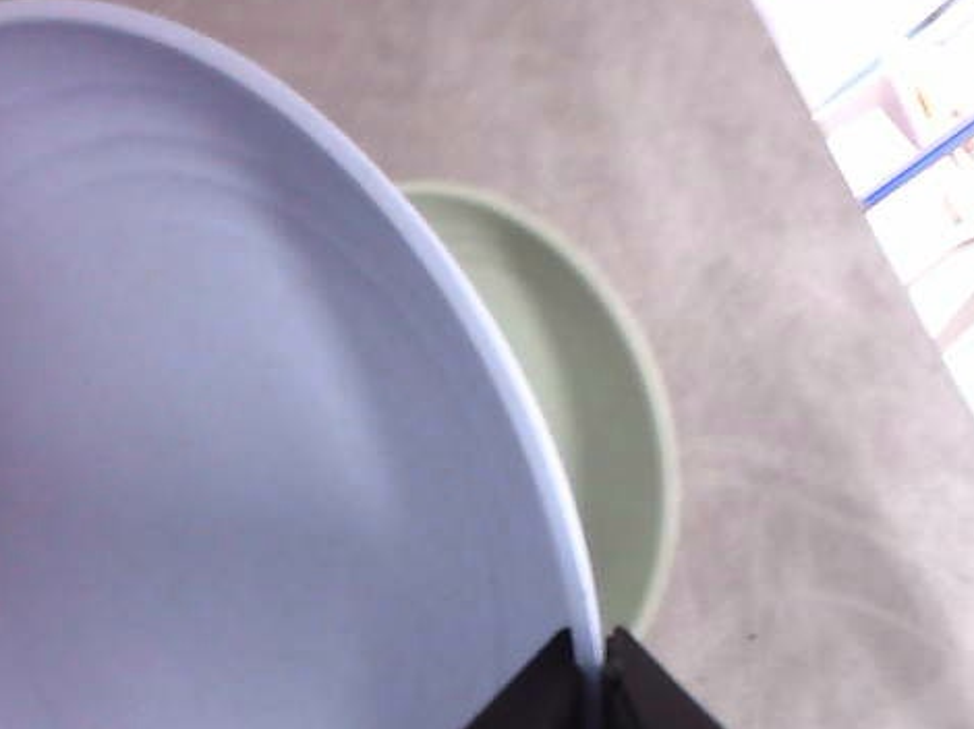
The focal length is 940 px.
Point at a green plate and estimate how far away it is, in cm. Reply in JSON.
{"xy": [579, 344], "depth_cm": 30.9}
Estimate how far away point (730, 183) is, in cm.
70.0
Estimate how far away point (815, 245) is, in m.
0.738
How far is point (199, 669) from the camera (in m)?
0.168
